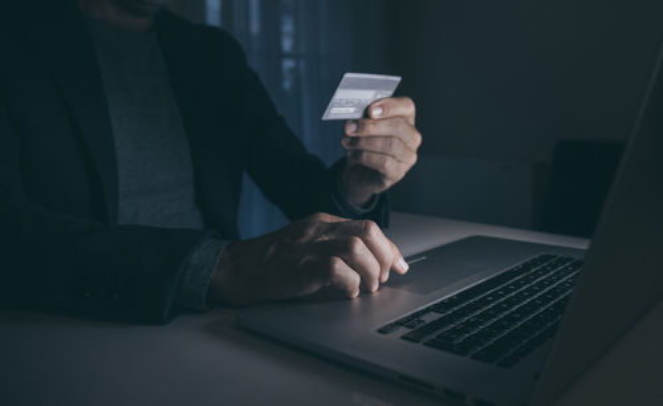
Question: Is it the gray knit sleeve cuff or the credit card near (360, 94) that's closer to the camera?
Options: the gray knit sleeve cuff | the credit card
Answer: the gray knit sleeve cuff

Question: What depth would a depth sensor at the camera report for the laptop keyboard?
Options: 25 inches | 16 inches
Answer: 25 inches

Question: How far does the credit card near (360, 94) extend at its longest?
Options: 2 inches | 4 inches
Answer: 4 inches

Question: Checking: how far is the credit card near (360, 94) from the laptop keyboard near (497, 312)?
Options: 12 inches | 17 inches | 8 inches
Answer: 12 inches

